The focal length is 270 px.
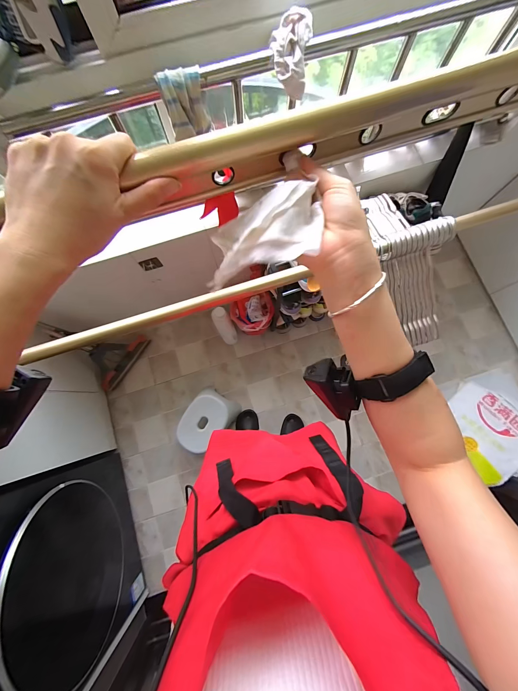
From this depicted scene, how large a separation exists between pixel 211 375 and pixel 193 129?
1.076 m

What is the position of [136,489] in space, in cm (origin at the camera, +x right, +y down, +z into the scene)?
(-62.3, 73.4, 138.5)

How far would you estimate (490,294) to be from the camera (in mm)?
1437

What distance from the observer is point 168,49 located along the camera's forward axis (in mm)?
569

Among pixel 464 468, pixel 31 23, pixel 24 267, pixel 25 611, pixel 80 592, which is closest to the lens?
pixel 24 267

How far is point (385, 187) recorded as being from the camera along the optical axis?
96.8 centimetres

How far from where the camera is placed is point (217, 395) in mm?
1299

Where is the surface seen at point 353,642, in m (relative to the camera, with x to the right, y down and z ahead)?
(0.063, 0.198, 0.181)

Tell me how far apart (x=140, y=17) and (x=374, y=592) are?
0.902m

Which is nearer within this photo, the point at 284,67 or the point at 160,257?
the point at 284,67

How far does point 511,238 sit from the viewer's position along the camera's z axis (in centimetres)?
124.0

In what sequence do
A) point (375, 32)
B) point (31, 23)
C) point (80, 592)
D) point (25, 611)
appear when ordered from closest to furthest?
point (31, 23)
point (375, 32)
point (25, 611)
point (80, 592)

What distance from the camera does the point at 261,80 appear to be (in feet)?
2.572

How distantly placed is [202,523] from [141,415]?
1150 millimetres

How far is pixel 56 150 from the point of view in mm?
176

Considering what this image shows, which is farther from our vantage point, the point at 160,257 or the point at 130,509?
the point at 130,509

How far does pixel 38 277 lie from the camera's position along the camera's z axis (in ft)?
0.595

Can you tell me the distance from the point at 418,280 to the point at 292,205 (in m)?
0.544

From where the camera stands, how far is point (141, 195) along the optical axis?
0.211 m

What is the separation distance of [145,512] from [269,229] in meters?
1.596

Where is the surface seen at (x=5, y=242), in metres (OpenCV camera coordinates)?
(-0.163, -0.066, 0.175)

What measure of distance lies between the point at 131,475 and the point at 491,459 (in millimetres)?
1623

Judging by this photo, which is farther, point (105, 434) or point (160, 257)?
point (105, 434)
